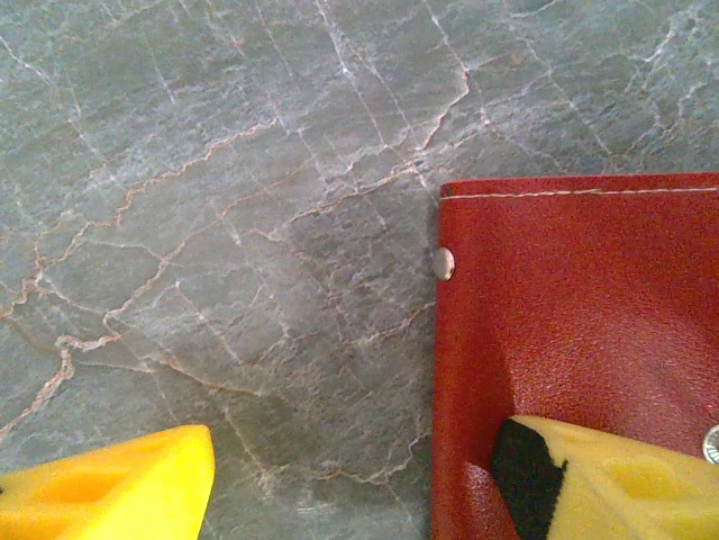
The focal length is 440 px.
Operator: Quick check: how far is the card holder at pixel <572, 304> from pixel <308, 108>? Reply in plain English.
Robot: The card holder at pixel <572, 304> and pixel <308, 108> are 6.7 cm apart.
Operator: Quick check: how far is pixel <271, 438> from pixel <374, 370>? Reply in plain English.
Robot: Pixel <271, 438> and pixel <374, 370> are 2.8 cm apart.
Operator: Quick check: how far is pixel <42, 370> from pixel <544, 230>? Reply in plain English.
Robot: Pixel <42, 370> and pixel <544, 230> are 11.2 cm apart.
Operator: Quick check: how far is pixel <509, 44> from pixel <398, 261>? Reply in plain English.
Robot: Pixel <509, 44> and pixel <398, 261> are 5.2 cm apart.
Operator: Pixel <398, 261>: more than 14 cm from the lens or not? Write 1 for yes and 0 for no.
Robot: 0
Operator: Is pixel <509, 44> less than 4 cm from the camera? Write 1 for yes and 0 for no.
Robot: 0
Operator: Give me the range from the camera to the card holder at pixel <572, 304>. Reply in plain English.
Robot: In camera coordinates, the card holder at pixel <572, 304> has a depth of 8.6 cm.
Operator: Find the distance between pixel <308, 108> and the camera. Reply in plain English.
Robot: Looking through the camera, pixel <308, 108> is about 9.5 cm away.
